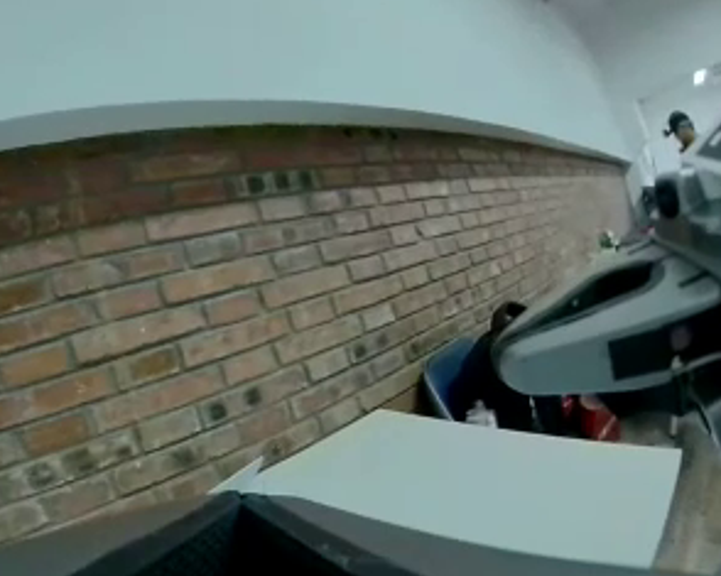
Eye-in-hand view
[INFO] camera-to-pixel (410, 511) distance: 48.6 centimetres
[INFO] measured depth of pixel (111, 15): 42.1 centimetres
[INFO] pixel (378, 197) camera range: 98.7 centimetres
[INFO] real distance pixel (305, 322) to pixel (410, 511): 41.9 centimetres
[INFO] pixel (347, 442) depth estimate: 73.2 centimetres
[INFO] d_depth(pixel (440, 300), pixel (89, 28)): 70.8 centimetres
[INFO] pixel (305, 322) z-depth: 77.1 centimetres
